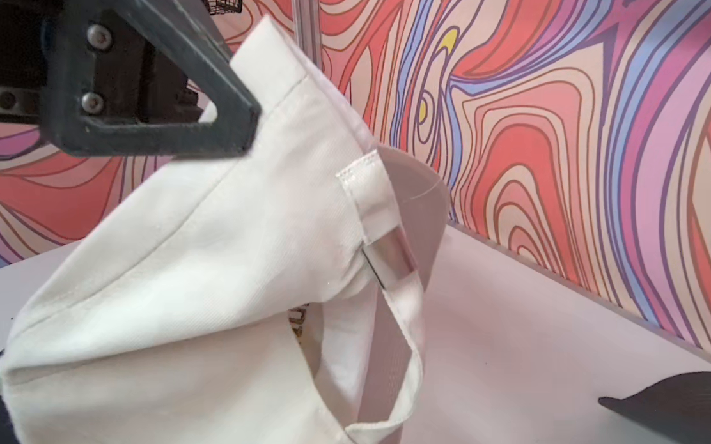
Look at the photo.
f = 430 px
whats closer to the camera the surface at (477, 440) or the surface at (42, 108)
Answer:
the surface at (42, 108)
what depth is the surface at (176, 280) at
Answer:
6.0 inches
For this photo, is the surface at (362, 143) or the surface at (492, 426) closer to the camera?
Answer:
the surface at (362, 143)
